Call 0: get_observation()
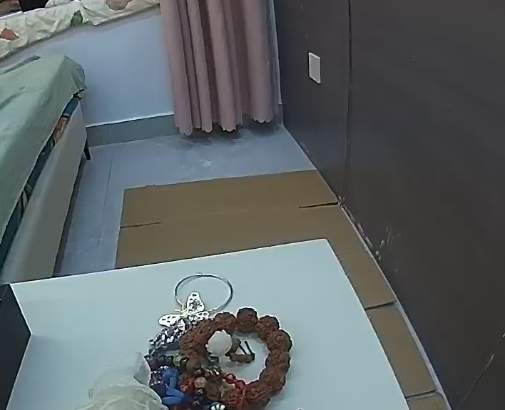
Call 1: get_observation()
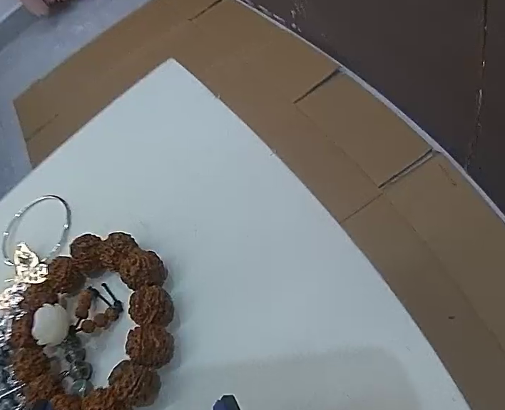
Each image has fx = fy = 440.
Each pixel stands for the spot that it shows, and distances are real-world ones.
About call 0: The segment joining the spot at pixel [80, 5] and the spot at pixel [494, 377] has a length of 70.6 in.
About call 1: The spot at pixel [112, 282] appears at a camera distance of 8.2 in.
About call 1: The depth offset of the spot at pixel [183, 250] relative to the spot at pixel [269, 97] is -26.1 in.
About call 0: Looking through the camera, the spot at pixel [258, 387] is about 11.0 in away.
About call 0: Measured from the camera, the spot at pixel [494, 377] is 25.0 in away.
